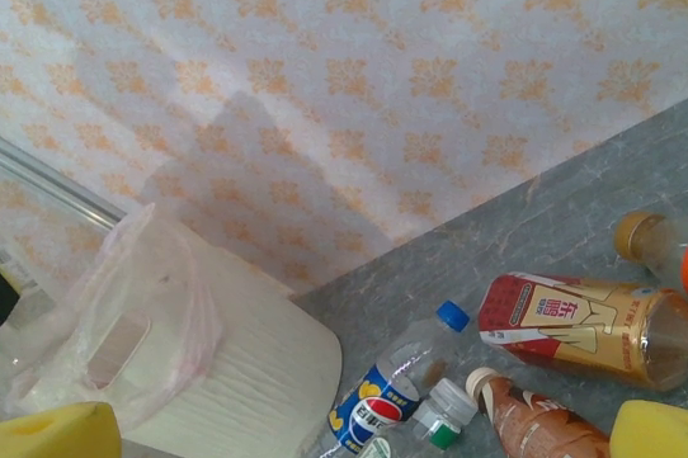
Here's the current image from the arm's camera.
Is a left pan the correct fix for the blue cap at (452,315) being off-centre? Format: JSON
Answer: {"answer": "no"}
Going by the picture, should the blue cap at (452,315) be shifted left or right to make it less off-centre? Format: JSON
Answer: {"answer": "left"}
